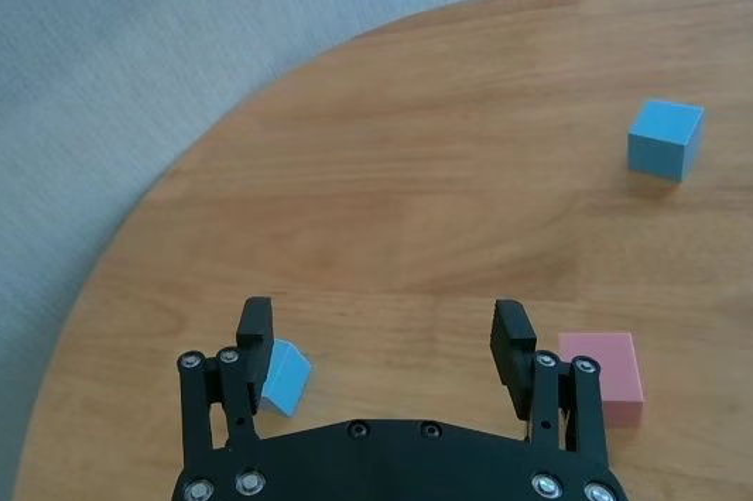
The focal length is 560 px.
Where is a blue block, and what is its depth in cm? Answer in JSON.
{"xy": [667, 130], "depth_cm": 30.2}
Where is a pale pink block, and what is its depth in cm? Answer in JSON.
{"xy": [611, 349], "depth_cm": 23.7}
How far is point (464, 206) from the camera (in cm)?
35.3
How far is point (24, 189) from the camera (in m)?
0.420
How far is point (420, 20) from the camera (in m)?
0.513
